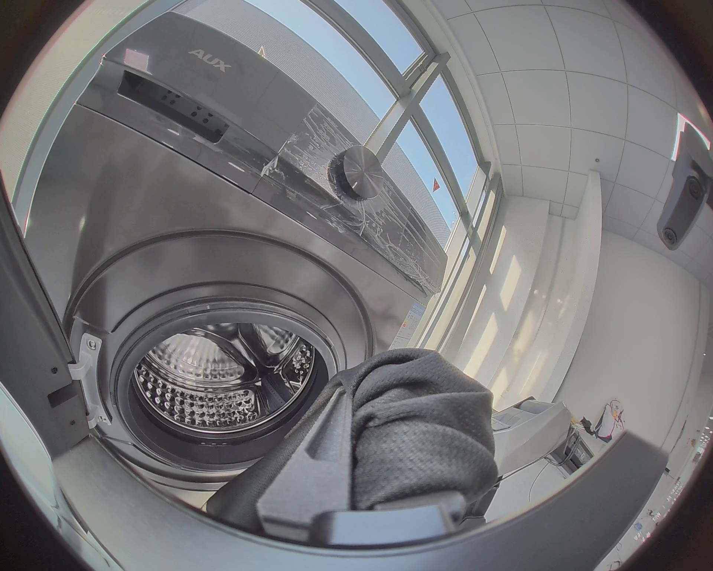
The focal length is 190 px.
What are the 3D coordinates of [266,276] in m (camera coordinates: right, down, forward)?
(-0.092, -0.009, 0.185)

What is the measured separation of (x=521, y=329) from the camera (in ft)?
6.176

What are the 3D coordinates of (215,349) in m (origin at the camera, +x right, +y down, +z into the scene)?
(-0.372, 0.171, 0.424)

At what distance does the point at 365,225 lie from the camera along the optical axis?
0.711ft

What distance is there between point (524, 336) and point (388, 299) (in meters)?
2.603

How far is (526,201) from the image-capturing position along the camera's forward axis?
2039 mm

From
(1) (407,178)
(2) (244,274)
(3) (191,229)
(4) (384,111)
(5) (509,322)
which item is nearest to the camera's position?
(3) (191,229)

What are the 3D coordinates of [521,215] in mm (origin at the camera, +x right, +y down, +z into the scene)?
(2289, -966, 2062)

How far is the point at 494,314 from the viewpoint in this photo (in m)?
2.024

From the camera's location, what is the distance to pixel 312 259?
8.07 inches

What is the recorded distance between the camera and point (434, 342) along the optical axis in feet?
6.764

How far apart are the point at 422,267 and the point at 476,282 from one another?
2.383 meters

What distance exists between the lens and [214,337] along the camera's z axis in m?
0.411

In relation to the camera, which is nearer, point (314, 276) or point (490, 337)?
point (314, 276)

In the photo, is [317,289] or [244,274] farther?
[317,289]

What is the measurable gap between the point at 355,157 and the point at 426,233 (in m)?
0.190

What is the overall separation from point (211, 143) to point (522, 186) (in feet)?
10.671

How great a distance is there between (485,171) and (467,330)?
205.1cm

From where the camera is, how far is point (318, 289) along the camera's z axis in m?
0.228

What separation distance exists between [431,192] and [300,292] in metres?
1.743

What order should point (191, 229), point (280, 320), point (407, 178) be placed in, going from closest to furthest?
point (191, 229) < point (280, 320) < point (407, 178)

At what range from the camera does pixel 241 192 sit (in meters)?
0.137
